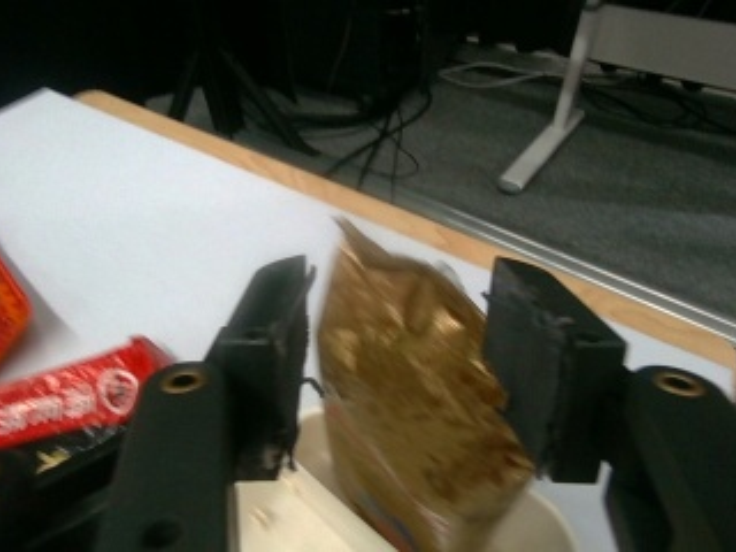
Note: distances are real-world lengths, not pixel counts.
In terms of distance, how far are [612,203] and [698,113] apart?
0.58 meters

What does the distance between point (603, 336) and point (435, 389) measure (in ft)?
0.17

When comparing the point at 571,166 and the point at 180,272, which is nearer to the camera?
the point at 180,272

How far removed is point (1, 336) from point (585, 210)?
1.34m

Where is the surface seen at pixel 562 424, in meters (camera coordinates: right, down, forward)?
(0.030, 0.023, 0.078)

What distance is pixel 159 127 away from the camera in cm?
58.1

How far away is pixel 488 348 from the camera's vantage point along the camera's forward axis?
10.8 centimetres

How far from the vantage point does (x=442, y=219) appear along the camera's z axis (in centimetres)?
137.0

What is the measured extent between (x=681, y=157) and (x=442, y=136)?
0.71 meters

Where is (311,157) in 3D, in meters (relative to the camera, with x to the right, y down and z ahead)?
(-0.181, -0.379, 1.592)

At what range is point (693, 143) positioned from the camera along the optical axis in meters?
1.55

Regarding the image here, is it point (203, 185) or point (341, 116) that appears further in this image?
point (341, 116)

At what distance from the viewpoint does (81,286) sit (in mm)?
397

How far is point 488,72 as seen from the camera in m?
1.91

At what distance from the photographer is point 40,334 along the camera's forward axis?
36.4 cm

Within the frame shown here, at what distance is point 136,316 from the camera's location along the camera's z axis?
375 mm

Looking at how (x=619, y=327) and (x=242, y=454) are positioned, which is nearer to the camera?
(x=242, y=454)
